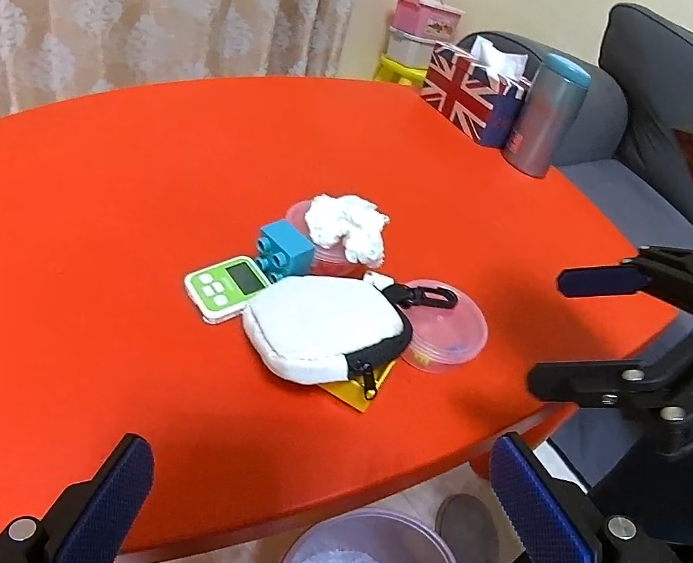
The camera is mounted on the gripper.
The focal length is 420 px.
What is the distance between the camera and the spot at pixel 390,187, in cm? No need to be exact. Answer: 38
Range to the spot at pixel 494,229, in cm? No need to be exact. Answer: 38
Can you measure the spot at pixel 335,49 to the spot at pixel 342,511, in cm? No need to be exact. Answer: 145
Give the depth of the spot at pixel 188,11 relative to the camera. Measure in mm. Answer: 939
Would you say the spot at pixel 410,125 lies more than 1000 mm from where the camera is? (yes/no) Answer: no
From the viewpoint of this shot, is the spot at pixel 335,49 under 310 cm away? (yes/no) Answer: yes
